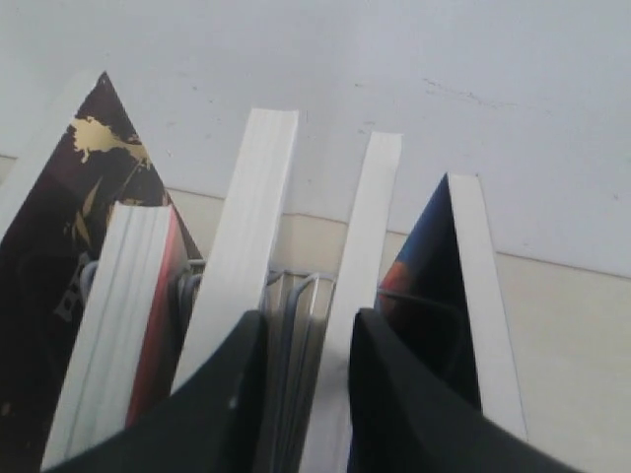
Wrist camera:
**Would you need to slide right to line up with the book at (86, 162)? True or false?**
False.

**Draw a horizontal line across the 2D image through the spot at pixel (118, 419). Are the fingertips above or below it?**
In the 2D image, the fingertips are above the spot at pixel (118, 419).

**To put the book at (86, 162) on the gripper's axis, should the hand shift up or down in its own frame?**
You'd move up.

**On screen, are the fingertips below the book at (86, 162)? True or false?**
True.

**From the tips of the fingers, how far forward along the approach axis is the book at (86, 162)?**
0.081 meters from the fingertips.

